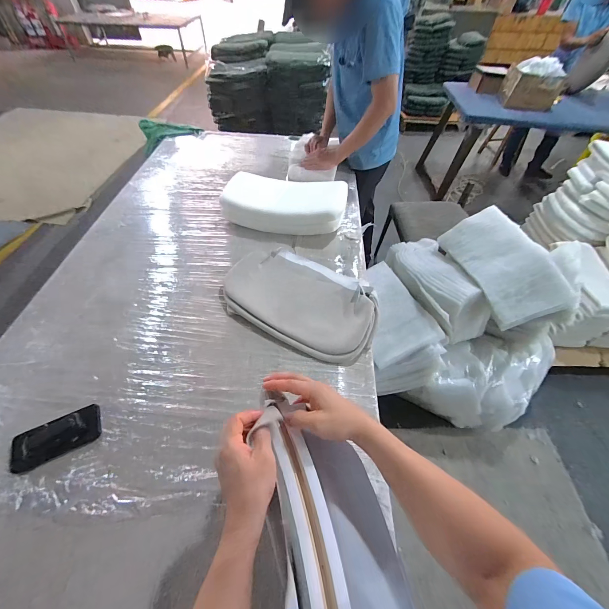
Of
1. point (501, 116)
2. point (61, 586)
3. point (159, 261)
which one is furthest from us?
point (501, 116)

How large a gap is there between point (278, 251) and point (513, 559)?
850 mm

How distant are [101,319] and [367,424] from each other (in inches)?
30.85

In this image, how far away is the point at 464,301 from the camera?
3.560ft

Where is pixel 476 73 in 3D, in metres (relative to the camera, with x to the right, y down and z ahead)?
(1.205, -1.622, 2.000)

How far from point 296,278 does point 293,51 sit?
1.716 m

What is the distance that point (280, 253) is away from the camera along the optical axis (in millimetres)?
953

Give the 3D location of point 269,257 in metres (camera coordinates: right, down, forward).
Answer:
(-0.115, -0.154, 0.940)

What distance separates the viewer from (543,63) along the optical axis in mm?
1713

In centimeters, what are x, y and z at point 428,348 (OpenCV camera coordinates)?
(49.6, 17.7, 114.6)

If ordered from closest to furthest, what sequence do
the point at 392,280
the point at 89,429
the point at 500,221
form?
1. the point at 89,429
2. the point at 500,221
3. the point at 392,280

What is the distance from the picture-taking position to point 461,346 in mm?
1228

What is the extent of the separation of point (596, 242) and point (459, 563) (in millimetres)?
1880

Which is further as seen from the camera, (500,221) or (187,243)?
(500,221)

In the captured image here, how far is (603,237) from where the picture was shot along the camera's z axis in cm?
144.5

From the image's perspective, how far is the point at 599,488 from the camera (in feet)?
4.075

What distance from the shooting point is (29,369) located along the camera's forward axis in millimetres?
706

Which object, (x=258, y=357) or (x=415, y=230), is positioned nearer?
(x=258, y=357)

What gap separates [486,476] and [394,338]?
0.748 metres

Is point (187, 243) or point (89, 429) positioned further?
point (187, 243)

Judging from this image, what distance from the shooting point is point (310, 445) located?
0.467 m

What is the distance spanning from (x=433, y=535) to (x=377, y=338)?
906 mm

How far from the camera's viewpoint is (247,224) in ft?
3.386
